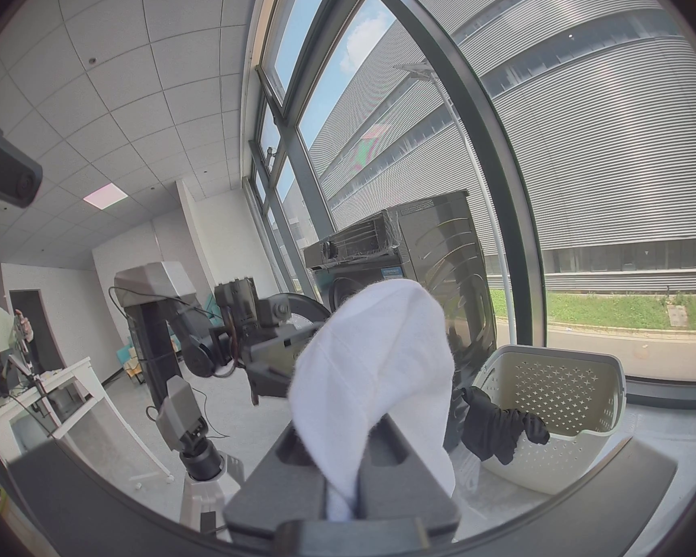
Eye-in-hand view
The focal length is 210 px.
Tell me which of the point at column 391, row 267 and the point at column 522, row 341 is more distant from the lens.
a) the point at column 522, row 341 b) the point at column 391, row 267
a
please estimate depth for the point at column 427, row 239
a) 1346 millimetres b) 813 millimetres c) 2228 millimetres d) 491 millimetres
d
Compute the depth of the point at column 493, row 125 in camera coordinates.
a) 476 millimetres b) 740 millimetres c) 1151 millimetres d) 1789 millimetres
a
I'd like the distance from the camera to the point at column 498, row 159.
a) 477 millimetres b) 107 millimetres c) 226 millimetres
a
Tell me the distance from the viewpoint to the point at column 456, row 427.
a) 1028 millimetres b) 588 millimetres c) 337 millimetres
b
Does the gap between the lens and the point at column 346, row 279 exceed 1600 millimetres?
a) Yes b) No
b
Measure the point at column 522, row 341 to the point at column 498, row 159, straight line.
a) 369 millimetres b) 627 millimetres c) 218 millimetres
b
